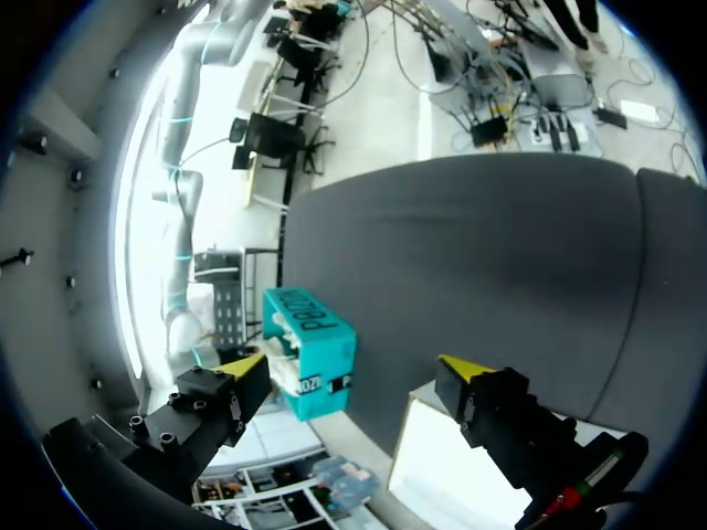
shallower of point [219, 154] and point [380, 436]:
point [380, 436]
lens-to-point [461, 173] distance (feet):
1.1
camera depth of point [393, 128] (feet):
4.9
